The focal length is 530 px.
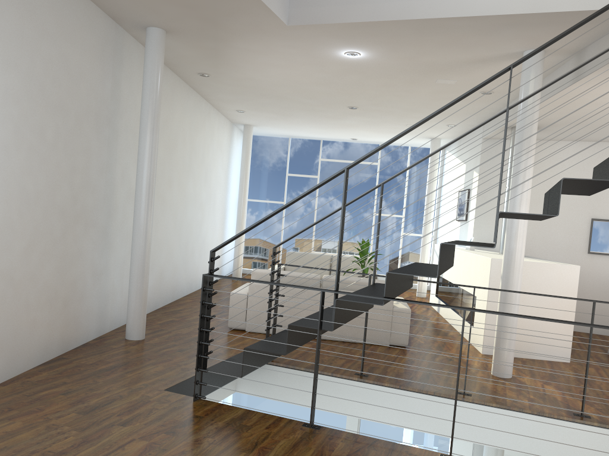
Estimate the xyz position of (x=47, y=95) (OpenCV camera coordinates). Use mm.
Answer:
(-1536, -879, 3157)

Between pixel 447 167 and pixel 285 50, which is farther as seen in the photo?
pixel 447 167

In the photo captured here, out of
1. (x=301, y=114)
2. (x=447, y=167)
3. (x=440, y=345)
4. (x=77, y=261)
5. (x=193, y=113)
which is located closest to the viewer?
(x=77, y=261)

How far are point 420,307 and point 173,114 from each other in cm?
395

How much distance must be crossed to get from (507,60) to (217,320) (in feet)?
11.1

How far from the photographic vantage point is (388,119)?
6.78 m

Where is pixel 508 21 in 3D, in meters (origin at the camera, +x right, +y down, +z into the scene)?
(1.29, -1.39, 3.33)

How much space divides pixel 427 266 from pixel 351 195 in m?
5.94

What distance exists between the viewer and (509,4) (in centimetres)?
322

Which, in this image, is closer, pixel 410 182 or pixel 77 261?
pixel 77 261

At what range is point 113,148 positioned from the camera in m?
4.10

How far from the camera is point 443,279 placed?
6.58 meters

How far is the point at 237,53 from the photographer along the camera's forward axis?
14.6 ft

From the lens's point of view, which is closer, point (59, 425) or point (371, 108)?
point (59, 425)

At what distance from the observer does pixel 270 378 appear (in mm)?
3817

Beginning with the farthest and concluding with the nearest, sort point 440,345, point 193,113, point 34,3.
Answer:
point 193,113 > point 440,345 > point 34,3

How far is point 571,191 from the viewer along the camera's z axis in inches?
114

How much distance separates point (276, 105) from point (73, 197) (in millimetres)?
3473

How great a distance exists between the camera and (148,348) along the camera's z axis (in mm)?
3909

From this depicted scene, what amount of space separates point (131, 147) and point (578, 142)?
194 inches

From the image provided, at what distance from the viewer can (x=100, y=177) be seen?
3.92 m

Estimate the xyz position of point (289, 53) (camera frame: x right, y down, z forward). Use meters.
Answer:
(-0.13, -1.56, 4.37)

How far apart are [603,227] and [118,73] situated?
17.8 feet
